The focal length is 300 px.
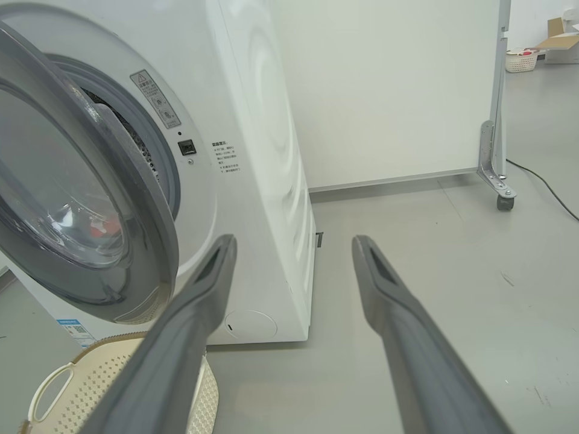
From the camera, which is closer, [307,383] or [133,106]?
[133,106]

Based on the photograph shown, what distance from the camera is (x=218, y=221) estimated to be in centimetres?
44.0

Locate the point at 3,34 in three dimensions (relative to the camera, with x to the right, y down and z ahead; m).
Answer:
(-0.235, -0.150, 0.223)

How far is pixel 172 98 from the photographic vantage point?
0.359m

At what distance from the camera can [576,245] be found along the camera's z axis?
2.242 feet

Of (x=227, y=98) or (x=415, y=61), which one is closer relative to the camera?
(x=227, y=98)

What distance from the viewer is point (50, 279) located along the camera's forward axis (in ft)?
1.592

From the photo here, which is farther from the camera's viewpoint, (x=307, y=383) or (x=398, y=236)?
(x=398, y=236)

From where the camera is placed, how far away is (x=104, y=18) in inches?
11.95

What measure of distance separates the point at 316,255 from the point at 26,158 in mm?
670

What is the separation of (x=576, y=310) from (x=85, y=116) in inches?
32.39

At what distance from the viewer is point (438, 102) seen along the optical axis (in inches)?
33.06

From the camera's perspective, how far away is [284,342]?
24.59 inches

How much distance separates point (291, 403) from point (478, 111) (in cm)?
88.5

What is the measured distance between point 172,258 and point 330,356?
0.397 metres

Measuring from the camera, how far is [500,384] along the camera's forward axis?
1.558 ft

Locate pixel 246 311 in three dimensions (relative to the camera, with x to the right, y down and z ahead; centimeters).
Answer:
(-8.0, 17.4, 54.8)

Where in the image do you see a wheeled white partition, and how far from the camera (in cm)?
(496,154), 90.7 cm

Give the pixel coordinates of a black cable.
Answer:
[578,219]
